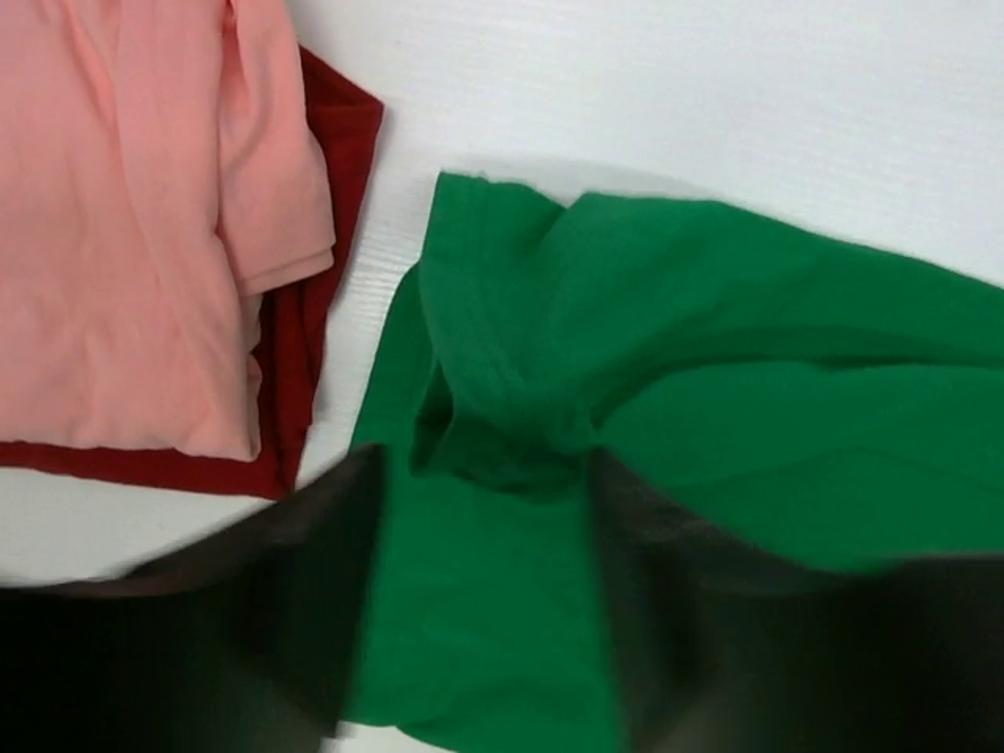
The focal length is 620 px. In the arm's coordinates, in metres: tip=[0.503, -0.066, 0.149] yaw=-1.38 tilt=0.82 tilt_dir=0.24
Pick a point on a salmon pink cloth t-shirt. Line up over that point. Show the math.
Salmon pink cloth t-shirt: pixel (165, 196)
Where the gripper would land: (502, 414)
Gap right in the image: about -0.124 m
Gap up in the image: about 0.081 m
Image right, in the arm's axes = (cos(yaw), sin(yaw)) = (cos(-1.38), sin(-1.38)) = (0.190, -0.982)
Image up, in the arm's axes = (-sin(yaw), cos(yaw)) = (0.982, 0.190)
Move = gap right * image right + gap up * image up = -0.124 * (0.190, -0.982) + 0.081 * (0.982, 0.190) = (0.056, 0.137) m
Goal = tip + move = (0.503, -0.066) + (0.056, 0.137) = (0.559, 0.071) m
Distance to move = sqrt(0.056^2 + 0.137^2) = 0.148 m
Lined up before moving (within 0.02 m)? 0.148 >= 0.02, so no
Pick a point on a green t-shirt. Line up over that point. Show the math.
Green t-shirt: pixel (793, 380)
Where the gripper would land: (502, 414)
Gap right in the image: about 0.121 m
Gap up in the image: about 0.010 m
Image right, in the arm's axes = (cos(yaw), sin(yaw)) = (cos(-1.38), sin(-1.38)) = (0.190, -0.982)
Image up, in the arm's axes = (-sin(yaw), cos(yaw)) = (0.982, 0.190)
Move = gap right * image right + gap up * image up = 0.121 * (0.190, -0.982) + 0.010 * (0.982, 0.190) = (0.033, -0.117) m
Goal = tip + move = (0.503, -0.066) + (0.033, -0.117) = (0.536, -0.183) m
Distance to move = sqrt(0.033^2 + (-0.117)^2) = 0.122 m
Lined up before moving (within 0.02 m)? 0.122 >= 0.02, so no
